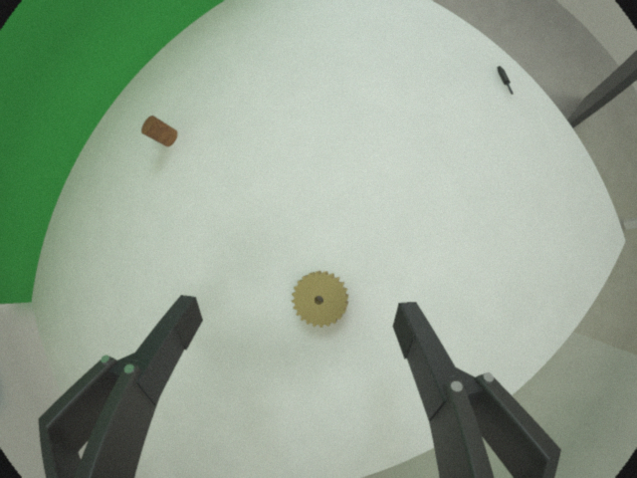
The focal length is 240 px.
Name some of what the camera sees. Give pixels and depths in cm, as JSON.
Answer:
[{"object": "plug", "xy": [505, 78], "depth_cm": 17.2}, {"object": "cylinder", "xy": [159, 130], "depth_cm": 22.6}, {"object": "gear", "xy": [314, 305], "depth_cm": 19.3}]

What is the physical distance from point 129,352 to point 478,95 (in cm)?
58.6

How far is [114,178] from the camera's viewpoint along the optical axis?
286mm

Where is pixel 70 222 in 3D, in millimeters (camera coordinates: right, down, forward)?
(-566, -37, 325)

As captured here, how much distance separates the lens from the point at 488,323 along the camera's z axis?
175 mm

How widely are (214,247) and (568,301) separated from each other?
40.4 centimetres

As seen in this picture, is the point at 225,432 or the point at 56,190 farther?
the point at 56,190

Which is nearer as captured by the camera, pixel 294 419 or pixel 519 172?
pixel 519 172

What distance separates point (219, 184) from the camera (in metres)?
0.237

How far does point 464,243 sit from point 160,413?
1.541 ft

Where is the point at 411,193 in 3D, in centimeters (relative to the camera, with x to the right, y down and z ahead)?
(8.3, -4.1, 19.8)

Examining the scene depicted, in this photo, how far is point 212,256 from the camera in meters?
0.232

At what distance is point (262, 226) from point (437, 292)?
17.4 cm

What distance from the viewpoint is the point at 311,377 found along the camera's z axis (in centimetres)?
20.4

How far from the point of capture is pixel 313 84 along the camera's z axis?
0.225 metres

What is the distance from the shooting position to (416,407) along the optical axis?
18.1cm

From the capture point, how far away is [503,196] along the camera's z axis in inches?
7.07

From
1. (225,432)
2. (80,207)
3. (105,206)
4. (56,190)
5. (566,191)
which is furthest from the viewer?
(56,190)
